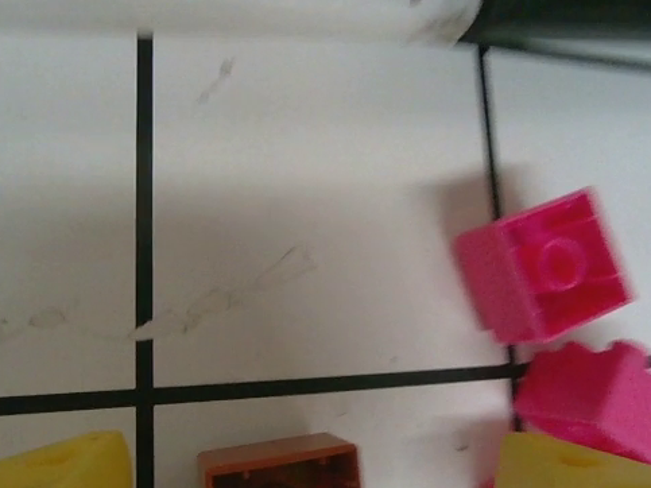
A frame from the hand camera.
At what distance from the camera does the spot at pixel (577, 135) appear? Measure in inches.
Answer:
In camera coordinates, the spot at pixel (577, 135) has a depth of 6.9 inches.
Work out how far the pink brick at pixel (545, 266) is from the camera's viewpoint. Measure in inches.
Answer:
From the lens, the pink brick at pixel (545, 266) is about 5.4 inches away.
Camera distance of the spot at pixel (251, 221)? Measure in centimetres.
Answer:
The spot at pixel (251, 221) sits 13.5 centimetres from the camera.
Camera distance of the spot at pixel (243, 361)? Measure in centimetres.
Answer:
The spot at pixel (243, 361) is at a depth of 12.7 centimetres.
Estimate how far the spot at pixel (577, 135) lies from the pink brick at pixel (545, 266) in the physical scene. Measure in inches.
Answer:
The distance separating the pink brick at pixel (545, 266) and the spot at pixel (577, 135) is roughly 2.4 inches.
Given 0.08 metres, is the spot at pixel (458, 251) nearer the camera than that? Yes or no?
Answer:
no
